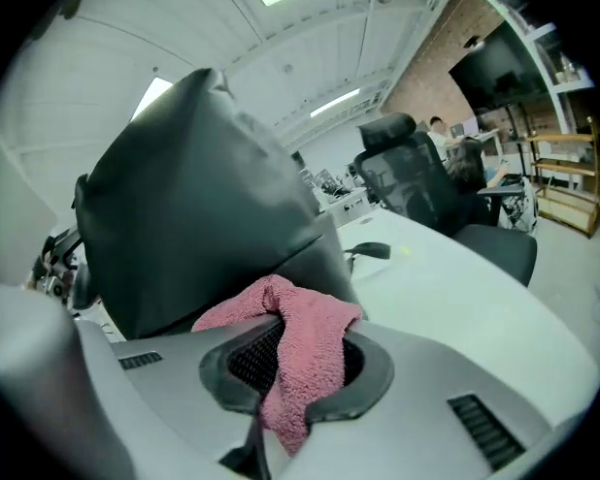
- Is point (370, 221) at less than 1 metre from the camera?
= yes
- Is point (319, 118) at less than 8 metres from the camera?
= yes
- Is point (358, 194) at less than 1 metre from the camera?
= no
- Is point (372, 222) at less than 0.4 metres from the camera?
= no
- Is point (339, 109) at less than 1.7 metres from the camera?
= no
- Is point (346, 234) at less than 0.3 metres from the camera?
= no
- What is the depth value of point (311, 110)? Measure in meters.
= 2.76
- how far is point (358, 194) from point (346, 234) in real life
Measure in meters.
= 1.24
